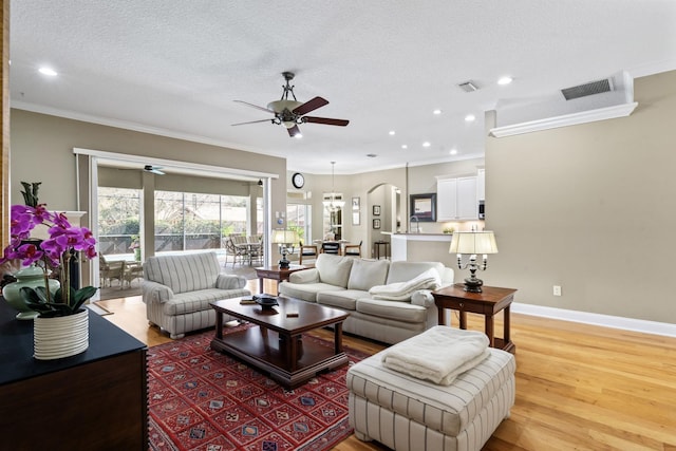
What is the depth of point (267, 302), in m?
3.383
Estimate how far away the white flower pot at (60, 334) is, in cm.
117.5
